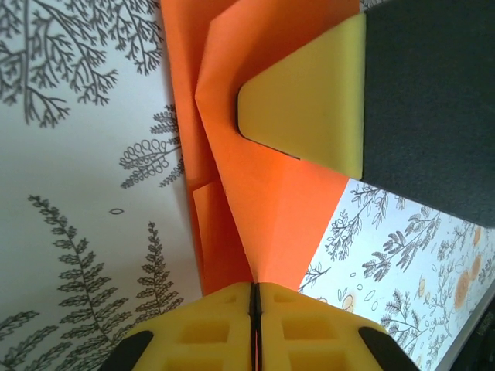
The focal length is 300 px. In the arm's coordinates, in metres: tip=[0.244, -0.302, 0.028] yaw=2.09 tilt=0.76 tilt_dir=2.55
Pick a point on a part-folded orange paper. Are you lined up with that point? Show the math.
Part-folded orange paper: pixel (264, 204)
Going straight down, the gripper lands at: (232, 282)
Error right in the picture ≈ 0.013 m
Error up in the picture ≈ 0.026 m
Picture right, in the arm's axes = (cos(yaw), sin(yaw)) = (cos(2.09), sin(2.09)) = (-0.496, 0.868)
Picture up, in the arm's axes = (-sin(yaw), cos(yaw)) = (-0.868, -0.496)
Move = error right × picture right + error up × picture up = 0.013 × (-0.496, 0.868) + 0.026 × (-0.868, -0.496) = (-0.029, -0.002) m
New position = tip + move = (0.244, -0.302) + (-0.029, -0.002) = (0.215, -0.304) m
Distance to move = √((-0.029)² + (-0.002)²) = 0.029 m
Lined up (within 0.02 m)? 0.029 ≥ 0.02, so no
